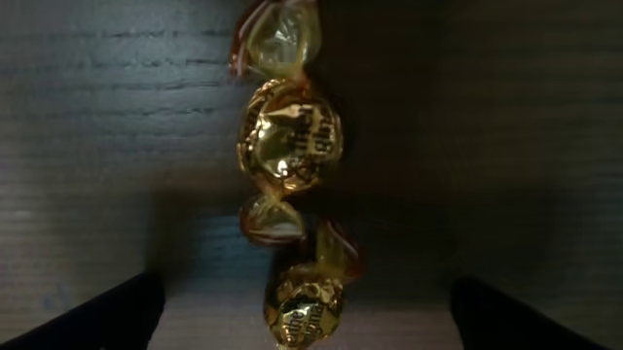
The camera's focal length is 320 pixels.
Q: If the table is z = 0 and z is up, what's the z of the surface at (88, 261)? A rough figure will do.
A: 0 mm
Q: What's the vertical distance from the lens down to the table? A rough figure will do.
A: 75 mm
